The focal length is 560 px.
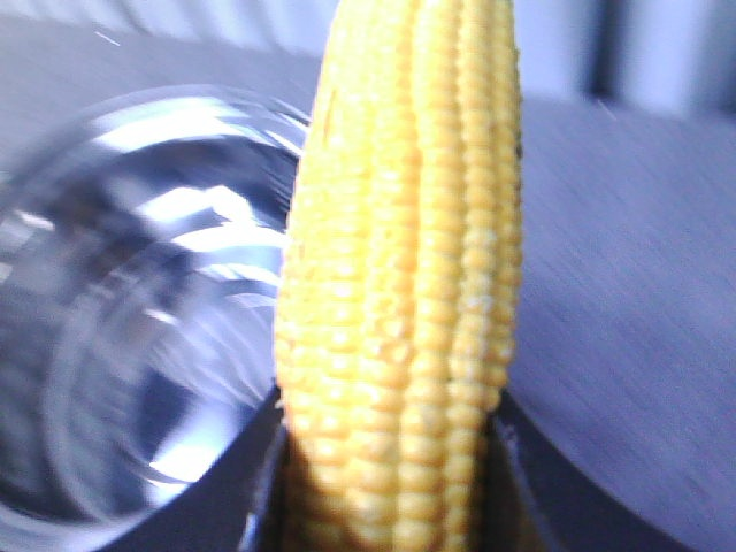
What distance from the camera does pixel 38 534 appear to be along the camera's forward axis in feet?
0.65

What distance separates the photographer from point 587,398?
0.32 m

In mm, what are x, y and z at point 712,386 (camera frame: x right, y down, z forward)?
(188, 68, 315)

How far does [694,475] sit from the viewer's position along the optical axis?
0.956 feet

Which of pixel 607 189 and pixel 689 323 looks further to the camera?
pixel 607 189

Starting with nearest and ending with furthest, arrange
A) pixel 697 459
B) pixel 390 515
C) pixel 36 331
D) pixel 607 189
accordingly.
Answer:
pixel 390 515
pixel 697 459
pixel 36 331
pixel 607 189

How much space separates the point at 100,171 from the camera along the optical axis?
33.4cm

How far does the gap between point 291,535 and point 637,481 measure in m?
0.27

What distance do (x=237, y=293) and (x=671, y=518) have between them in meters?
0.28

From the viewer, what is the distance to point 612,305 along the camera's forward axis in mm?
353

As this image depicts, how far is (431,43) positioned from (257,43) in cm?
54.2

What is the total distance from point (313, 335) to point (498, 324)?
0.097 ft

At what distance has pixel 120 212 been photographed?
0.35m

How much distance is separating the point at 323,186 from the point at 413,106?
0.02 metres

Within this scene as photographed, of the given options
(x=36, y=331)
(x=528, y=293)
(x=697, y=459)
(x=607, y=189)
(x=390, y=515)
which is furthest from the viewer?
(x=607, y=189)

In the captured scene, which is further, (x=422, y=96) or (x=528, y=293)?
(x=528, y=293)

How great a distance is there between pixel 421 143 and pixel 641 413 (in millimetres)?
283

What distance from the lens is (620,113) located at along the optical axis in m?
0.45

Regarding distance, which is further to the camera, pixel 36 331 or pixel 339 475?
pixel 36 331

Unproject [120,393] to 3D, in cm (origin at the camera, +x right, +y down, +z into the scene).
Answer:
(-15.4, 7.9, 34.7)

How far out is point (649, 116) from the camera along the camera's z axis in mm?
441

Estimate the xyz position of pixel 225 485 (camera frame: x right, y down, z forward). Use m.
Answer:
(-0.019, 0.029, 0.073)

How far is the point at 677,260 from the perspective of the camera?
36.4 centimetres
